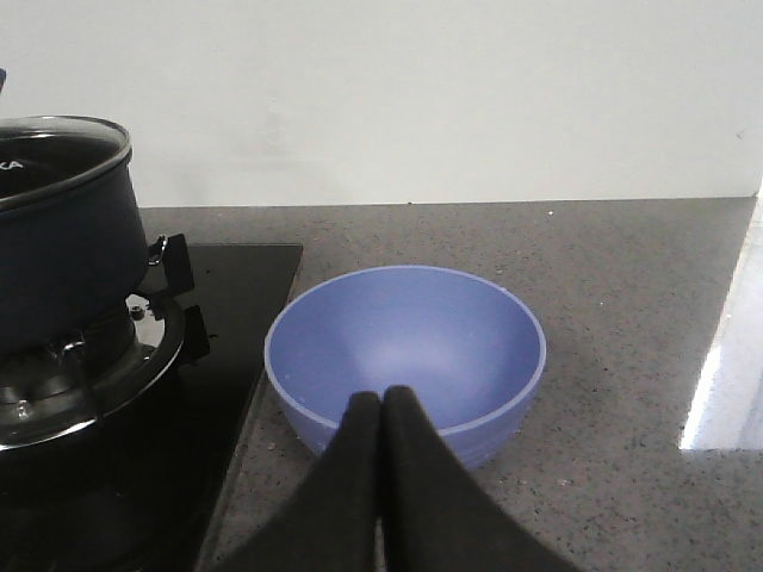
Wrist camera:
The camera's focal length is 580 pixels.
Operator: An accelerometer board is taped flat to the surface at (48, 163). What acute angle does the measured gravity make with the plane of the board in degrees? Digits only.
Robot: 83
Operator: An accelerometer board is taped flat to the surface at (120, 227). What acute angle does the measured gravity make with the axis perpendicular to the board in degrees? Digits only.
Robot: 89
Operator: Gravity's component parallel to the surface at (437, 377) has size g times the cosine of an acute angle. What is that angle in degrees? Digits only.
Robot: 82
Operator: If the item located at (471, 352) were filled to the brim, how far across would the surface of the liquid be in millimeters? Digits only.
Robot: 143
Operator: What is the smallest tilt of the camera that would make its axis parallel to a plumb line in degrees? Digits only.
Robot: 58
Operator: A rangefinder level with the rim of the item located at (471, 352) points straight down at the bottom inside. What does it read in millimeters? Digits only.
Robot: 66
